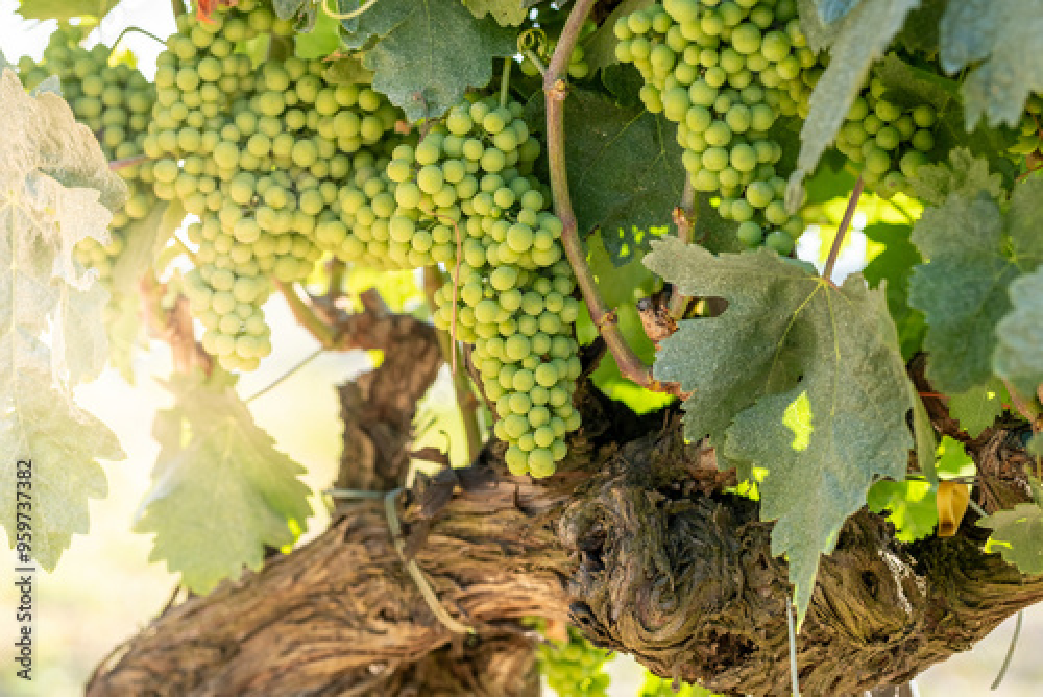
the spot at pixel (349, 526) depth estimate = 35.6 inches
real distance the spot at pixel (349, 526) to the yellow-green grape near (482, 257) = 11.0 inches
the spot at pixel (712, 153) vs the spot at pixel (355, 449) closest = the spot at pixel (712, 153)
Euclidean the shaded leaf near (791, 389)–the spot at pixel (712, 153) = 4.0 inches
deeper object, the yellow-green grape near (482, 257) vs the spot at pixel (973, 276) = the yellow-green grape near (482, 257)
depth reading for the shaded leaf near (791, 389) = 25.3 inches
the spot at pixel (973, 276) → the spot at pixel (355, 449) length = 19.6 inches
